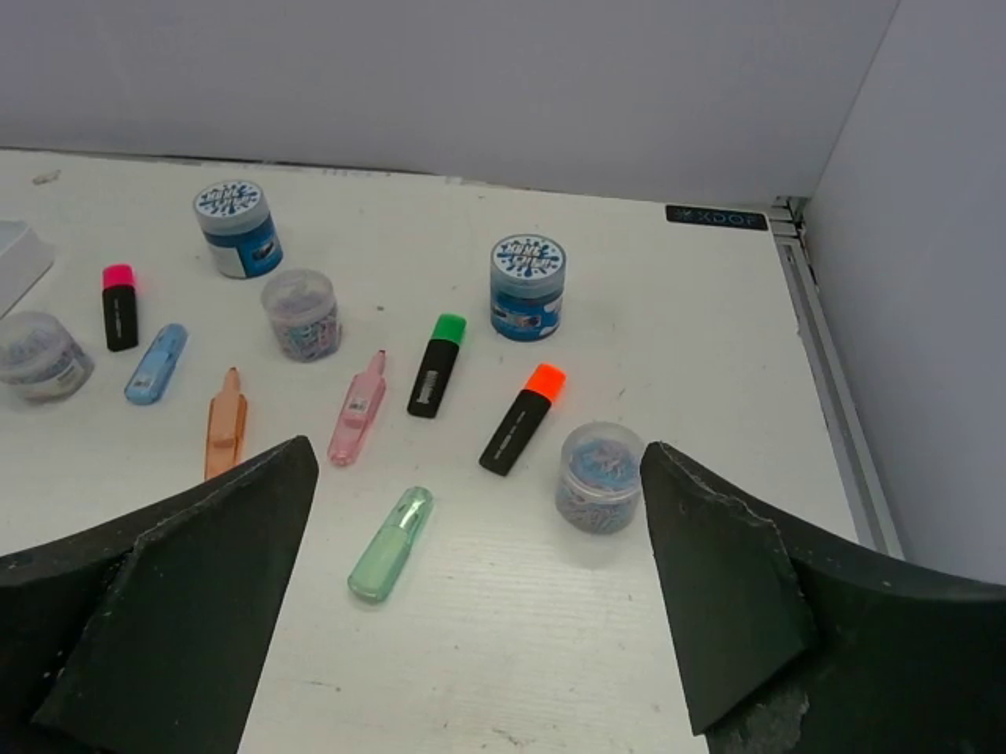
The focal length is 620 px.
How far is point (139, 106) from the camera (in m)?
0.726
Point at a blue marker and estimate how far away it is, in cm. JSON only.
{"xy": [148, 384], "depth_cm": 49.3}
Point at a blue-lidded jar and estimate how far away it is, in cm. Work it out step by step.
Pixel: (525, 263)
Edge pixels: (528, 234), (528, 340)
Apparent size = 340 - 234 = 106 px
Physical size ≈ 9.0 cm
Distance = focal length * physical size / apparent size = 620 * 9.0 / 106 = 52.6 cm
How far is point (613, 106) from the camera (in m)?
0.661
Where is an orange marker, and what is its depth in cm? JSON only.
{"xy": [228, 409], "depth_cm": 47.9}
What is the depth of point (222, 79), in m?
0.690
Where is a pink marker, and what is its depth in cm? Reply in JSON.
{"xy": [365, 393], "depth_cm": 49.1}
